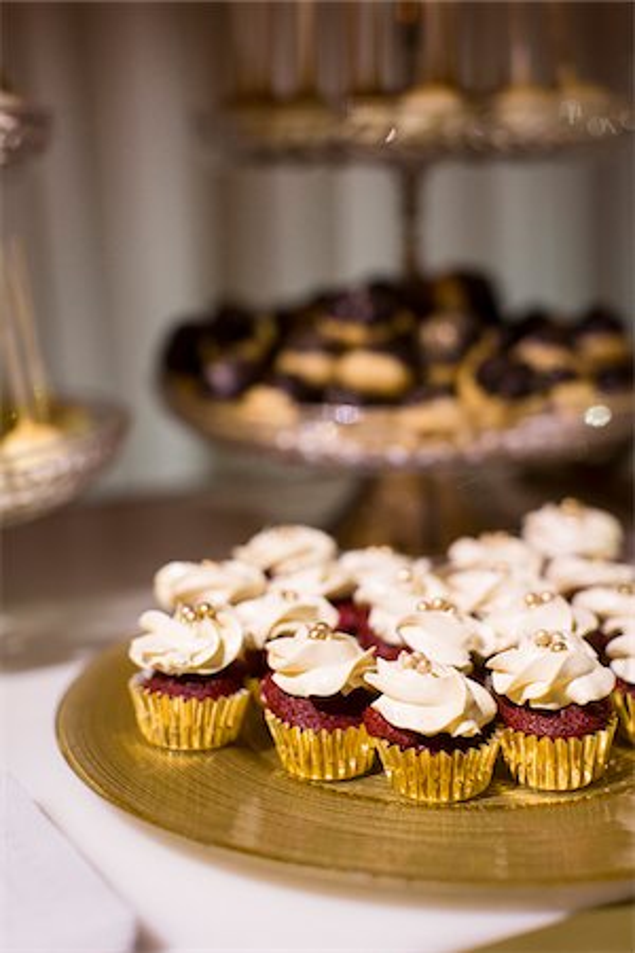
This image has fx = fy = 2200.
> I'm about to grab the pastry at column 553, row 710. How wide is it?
about 3.5 centimeters
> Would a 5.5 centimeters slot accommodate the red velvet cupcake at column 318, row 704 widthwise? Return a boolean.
true
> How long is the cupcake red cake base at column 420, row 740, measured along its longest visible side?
about 3.9 centimeters
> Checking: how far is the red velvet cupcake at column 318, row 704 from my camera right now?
about 72.1 centimeters
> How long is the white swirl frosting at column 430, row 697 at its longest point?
about 4.2 centimeters
